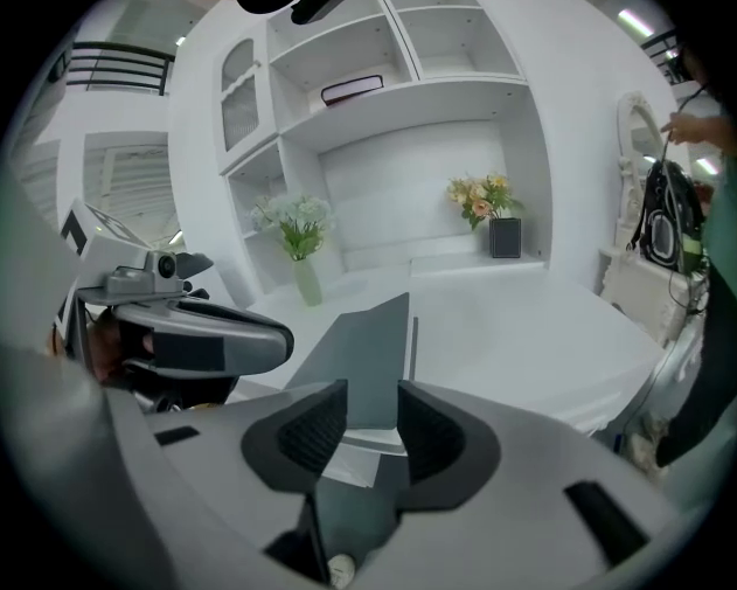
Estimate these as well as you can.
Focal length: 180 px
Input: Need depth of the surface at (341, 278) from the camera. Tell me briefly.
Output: 667 mm.
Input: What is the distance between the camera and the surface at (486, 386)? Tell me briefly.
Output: Its depth is about 163 mm.
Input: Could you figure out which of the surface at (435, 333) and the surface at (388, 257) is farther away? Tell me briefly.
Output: The surface at (388, 257) is further.
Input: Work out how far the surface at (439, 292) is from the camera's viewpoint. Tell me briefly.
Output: Estimated at 389 mm.
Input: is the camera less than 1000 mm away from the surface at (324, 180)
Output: Yes.
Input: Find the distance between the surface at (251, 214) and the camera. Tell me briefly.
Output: Approximately 473 mm.
